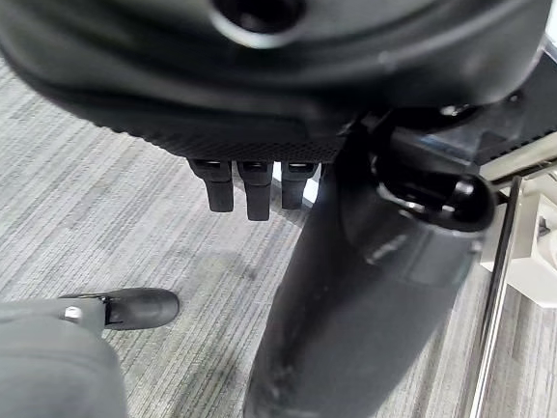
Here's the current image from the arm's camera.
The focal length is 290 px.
[INFO] measured depth of the surface at [352, 59] (millimetres): 50
[INFO] estimated depth of the surface at [101, 96] (millimetres): 56
[INFO] lens-to-surface at [410, 416] distance (millimetres): 642
